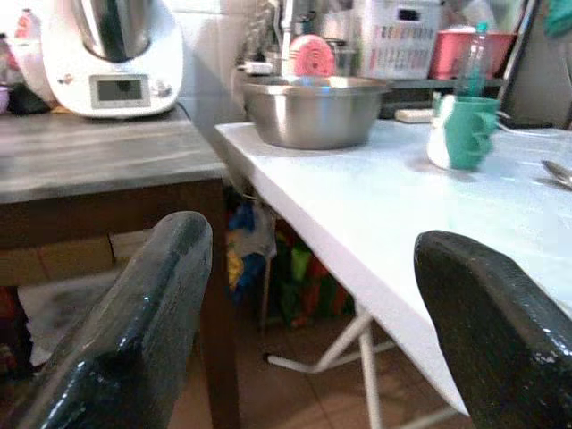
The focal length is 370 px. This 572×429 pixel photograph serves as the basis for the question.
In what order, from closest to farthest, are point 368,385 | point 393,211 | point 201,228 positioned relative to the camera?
point 201,228, point 393,211, point 368,385

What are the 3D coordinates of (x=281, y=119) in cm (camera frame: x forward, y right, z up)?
(60.4, -1.0, 15.6)

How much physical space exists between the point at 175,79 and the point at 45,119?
325mm

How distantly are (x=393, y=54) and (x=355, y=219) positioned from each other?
0.737 meters

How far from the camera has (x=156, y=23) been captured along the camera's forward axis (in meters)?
0.889

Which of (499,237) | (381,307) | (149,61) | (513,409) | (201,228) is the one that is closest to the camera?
(513,409)

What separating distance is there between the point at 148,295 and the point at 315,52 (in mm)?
862

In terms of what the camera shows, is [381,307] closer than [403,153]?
Yes

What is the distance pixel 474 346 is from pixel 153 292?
0.063 metres

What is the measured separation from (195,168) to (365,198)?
0.832ft

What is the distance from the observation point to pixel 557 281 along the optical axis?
0.880 ft

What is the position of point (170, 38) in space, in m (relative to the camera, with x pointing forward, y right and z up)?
(0.884, -0.288, 0.426)

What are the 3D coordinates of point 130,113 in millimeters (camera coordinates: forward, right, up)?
(805, -352, 220)

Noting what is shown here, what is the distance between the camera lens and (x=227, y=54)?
1158 millimetres

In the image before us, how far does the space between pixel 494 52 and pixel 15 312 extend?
1.563 metres

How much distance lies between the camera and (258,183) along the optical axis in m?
0.555

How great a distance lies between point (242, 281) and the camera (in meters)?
0.941

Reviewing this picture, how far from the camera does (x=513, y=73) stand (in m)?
1.124

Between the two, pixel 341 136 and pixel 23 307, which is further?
pixel 23 307

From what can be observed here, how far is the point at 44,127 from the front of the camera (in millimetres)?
774

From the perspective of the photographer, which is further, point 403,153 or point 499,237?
point 403,153

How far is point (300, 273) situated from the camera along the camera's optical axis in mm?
1085

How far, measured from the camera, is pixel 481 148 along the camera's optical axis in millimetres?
472
